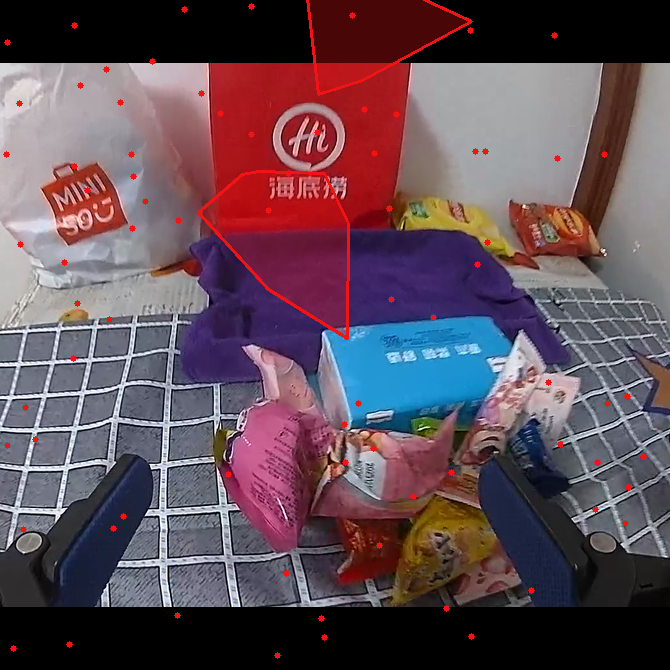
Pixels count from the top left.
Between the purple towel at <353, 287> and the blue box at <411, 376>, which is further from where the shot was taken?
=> The purple towel.
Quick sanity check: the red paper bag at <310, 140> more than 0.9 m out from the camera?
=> No.
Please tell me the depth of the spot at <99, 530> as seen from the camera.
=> Roughly 0.068 m.
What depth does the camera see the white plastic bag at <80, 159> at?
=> Roughly 0.321 m.
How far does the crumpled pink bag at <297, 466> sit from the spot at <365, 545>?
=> Roughly 0.064 m.
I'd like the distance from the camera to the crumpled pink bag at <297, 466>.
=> Roughly 0.211 m.
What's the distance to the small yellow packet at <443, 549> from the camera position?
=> Roughly 0.171 m.
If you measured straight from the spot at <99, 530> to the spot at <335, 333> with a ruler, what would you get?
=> Roughly 0.242 m.
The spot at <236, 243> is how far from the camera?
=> Roughly 0.459 m.
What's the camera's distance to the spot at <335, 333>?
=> Roughly 0.300 m.
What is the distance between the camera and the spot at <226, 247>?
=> Roughly 0.447 m.
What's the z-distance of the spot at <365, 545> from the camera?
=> Roughly 0.207 m.
